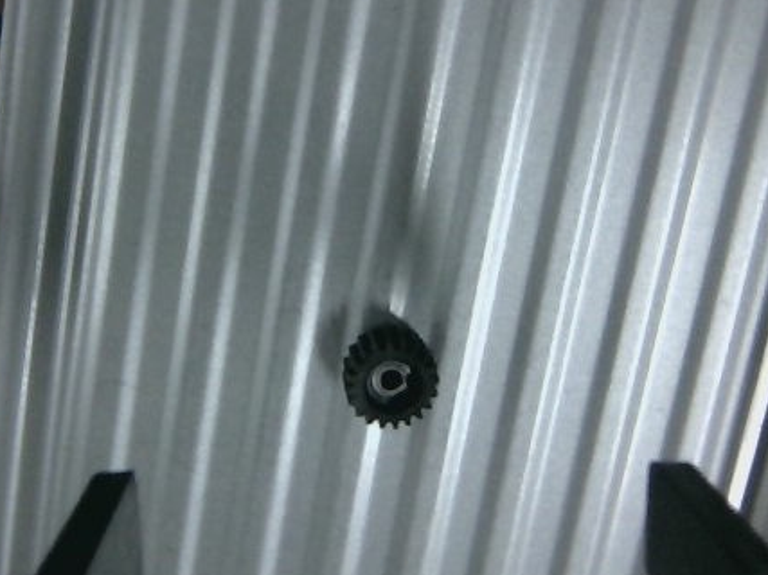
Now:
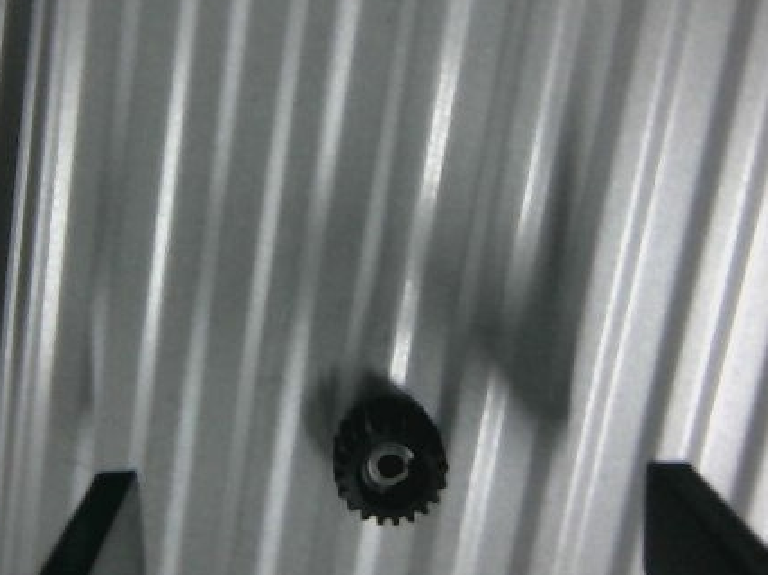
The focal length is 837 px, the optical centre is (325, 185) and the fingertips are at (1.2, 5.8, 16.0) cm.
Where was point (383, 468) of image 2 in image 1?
[385, 381]
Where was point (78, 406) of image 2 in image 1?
[126, 334]
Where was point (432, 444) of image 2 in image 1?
[426, 361]
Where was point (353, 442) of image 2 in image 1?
[361, 358]
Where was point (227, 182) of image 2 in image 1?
[257, 144]
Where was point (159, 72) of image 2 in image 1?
[202, 51]
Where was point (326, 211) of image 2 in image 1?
[340, 167]
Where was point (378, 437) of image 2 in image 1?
[382, 354]
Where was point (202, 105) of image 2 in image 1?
[238, 79]
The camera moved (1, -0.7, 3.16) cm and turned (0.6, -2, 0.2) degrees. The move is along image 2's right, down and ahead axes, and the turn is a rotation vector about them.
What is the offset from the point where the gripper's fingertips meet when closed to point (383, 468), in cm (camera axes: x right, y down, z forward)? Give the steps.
Same point in image 1: (385, 381)
Lens distortion: small
Corrected for the turn = (385, 381) rotated by (-0.6, 2, -0.2) degrees = (415, 391)
Parallax in y = 391 - 468 = -77 px
Pixels from centre = 391 - 185 = 206 px
Depth = (focal length * move down - pixels from centre * move ahead) / parallax = (837 * (-0.7) - 206 * 3.16) / (-77) = (-585.9 - 650.96) / (-77) = -1236.86 / (-77) = 16.1 cm
Right of the camera = (x - centre x) * depth / focal length = (383 - 325) * 16.1 / 837 = 1.1 cm
Down from the camera = (y - centre y) * depth / focal length = (468 - 185) * 16.1 / 837 = 5.4 cm
Offset = (right, down, depth) - fingertips = (1.1, 5.4, 16.1) - (1.2, 5.8, 16.0) = (-0.1, -0.4, 0.1) cm
Between the fingers? yes
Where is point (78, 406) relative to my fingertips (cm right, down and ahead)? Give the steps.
Same point in image 1: (126, 334)
Lens distortion: small
Corrected for the turn = (126, 334) rotated by (-0.6, 2, -0.2) degrees = (157, 343)
Parallax in x = 157 - 78 = 79 px
Pixels from centre = 157 - 325 = -168 px
Depth = (focal length * move right - pixels from centre * move ahead) / parallax = (837 * 1 - (-168) * 3.16) / 79 = (837 - (-530.88)) / 79 = 1367.88 / 79 = 17.3 cm
Right of the camera = (x - centre x) * depth / focal length = (78 - 325) * 17.3 / 837 = -5.1 cm
Down from the camera = (y - centre y) * depth / focal length = (406 - 185) * 17.3 / 837 = 4.6 cm
Offset = (right, down, depth) - fingertips = (-5.1, 4.6, 17.3) - (1.2, 5.8, 16.0) = (-6.3, -1.2, 1.3) cm
Between the fingers? no
